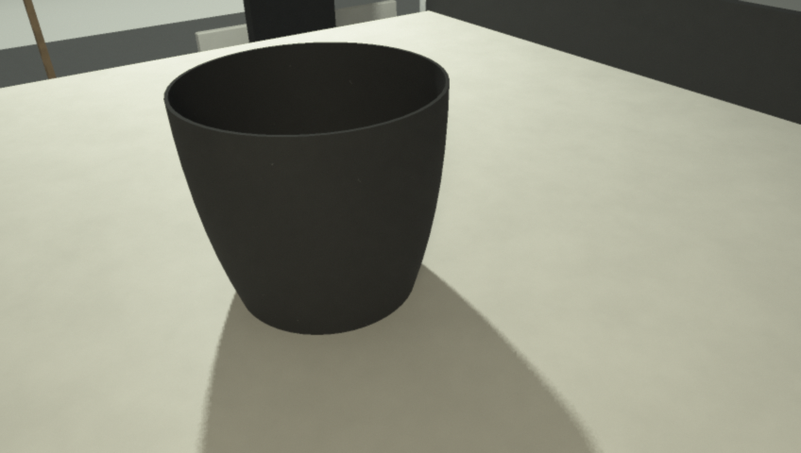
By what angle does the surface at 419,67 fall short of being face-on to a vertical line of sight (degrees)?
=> 89
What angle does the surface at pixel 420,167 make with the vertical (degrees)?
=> 3
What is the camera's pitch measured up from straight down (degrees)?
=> 58
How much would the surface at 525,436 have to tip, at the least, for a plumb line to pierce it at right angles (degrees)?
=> 0
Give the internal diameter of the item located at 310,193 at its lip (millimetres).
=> 196
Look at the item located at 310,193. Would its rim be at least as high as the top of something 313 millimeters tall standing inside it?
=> Nope
